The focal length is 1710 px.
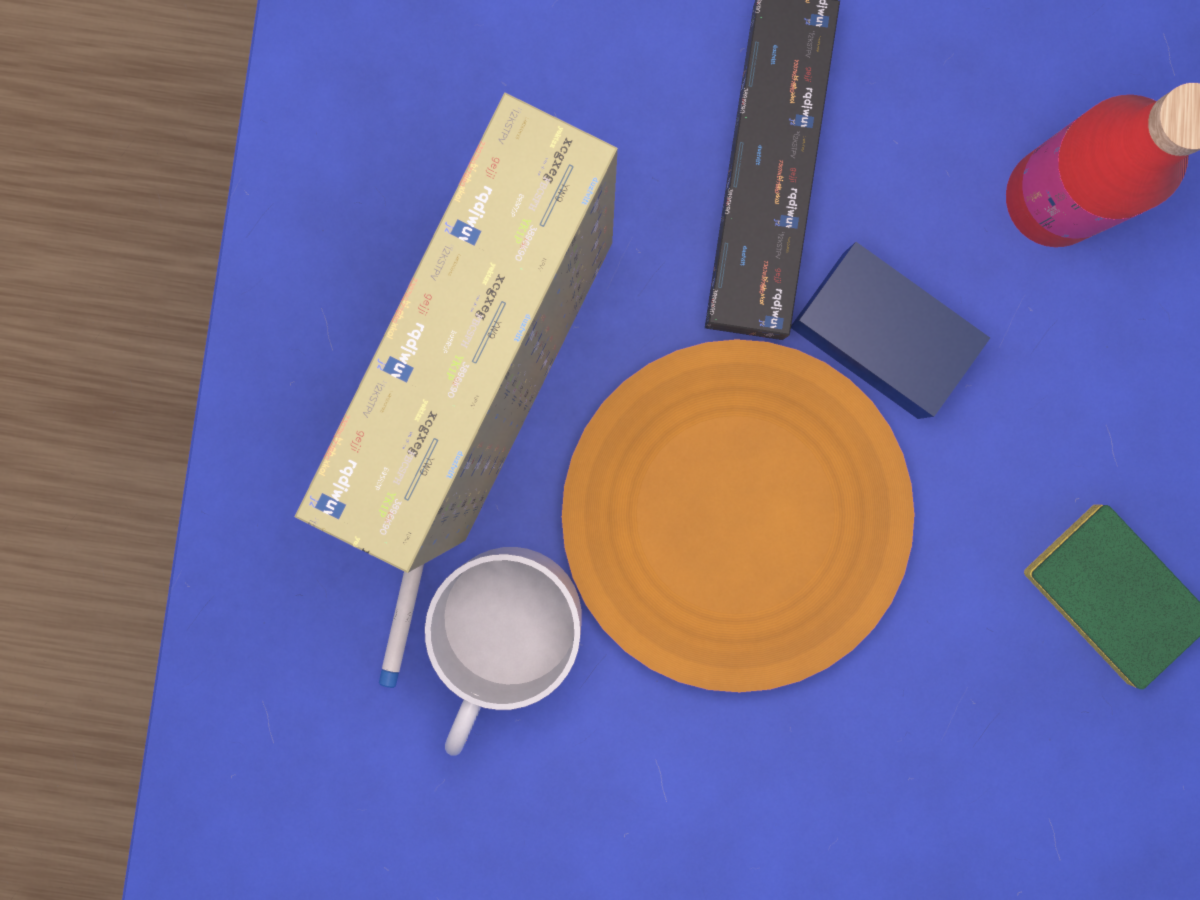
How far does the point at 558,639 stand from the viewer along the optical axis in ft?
3.27

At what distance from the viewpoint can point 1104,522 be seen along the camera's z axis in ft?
3.20

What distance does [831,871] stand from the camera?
99.9cm

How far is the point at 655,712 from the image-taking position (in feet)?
3.28

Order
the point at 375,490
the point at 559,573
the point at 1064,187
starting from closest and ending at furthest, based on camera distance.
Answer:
the point at 375,490 → the point at 1064,187 → the point at 559,573

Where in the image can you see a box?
[469,341]

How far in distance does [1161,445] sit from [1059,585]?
0.11 metres

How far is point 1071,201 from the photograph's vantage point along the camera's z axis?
35.09 inches

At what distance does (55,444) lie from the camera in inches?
76.62

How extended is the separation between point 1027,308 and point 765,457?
0.18 meters

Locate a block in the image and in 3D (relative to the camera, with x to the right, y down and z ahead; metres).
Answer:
(890,332), at (0.162, -0.066, 0.953)

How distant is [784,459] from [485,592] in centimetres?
19.1

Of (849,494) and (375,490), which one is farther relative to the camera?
(849,494)

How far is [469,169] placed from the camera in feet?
2.30

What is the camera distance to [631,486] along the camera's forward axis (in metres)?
0.99

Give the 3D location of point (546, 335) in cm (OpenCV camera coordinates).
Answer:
(-2.6, -5.6, 82.8)

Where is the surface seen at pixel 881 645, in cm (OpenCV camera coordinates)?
(16.5, 11.5, 100.0)

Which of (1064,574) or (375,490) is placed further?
(1064,574)

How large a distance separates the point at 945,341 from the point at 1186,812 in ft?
1.03
